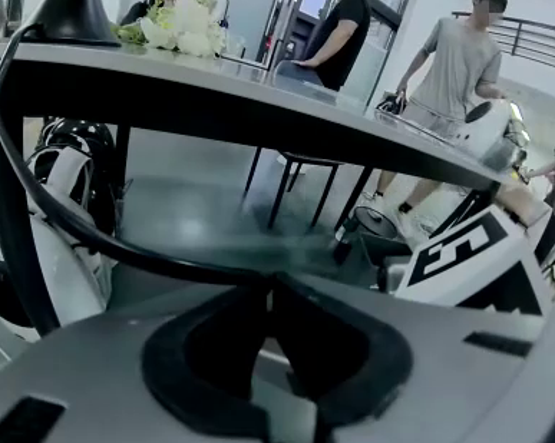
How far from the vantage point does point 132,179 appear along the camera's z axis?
3.324ft

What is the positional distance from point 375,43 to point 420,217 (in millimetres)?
3573

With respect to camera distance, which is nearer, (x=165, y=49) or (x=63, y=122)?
(x=165, y=49)

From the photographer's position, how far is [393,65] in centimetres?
321.3

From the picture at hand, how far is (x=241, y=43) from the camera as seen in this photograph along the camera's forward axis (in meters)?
2.356

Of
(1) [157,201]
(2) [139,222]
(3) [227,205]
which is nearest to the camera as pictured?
(2) [139,222]

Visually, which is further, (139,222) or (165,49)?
(139,222)

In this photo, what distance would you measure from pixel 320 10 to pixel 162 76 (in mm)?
4049

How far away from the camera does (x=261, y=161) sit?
173.9 cm

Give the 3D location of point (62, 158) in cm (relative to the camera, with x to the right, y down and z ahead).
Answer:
(-52.7, -12.1, 37.5)

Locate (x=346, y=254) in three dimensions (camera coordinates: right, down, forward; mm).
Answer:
(368, 185, 1173)

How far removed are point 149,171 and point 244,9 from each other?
2873mm

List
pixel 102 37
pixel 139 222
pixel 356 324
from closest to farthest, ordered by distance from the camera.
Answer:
pixel 356 324 < pixel 102 37 < pixel 139 222

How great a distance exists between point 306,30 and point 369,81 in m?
1.765

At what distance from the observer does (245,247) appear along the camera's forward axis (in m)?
0.999

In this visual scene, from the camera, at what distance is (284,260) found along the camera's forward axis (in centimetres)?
102.5

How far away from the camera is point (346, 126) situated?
14.5 centimetres

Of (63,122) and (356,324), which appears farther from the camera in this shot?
(63,122)

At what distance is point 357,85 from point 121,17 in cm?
411.6

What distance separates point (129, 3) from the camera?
1372mm

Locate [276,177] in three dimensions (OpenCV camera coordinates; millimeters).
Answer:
(-9, -334, 1616)

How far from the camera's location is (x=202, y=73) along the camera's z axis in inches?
3.75

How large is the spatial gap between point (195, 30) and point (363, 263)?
82.7 cm
